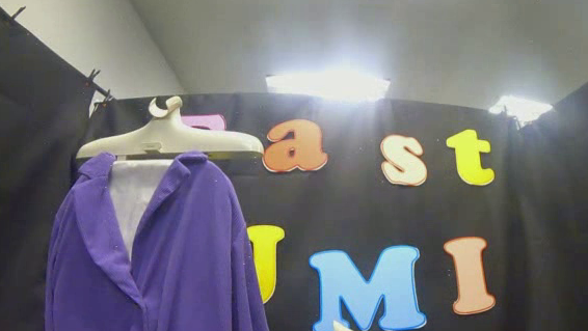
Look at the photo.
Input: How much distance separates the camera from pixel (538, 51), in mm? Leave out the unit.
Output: 2237
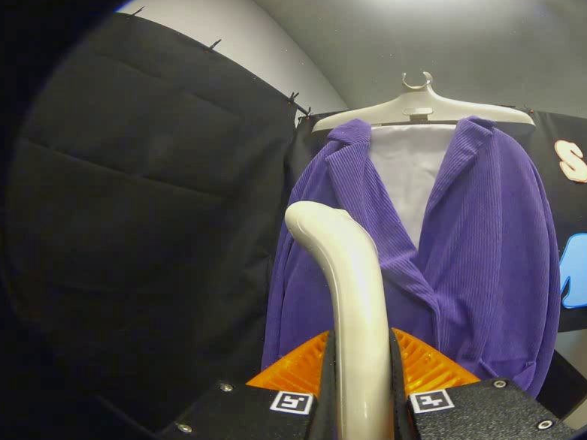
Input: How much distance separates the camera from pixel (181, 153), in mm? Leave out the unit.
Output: 715
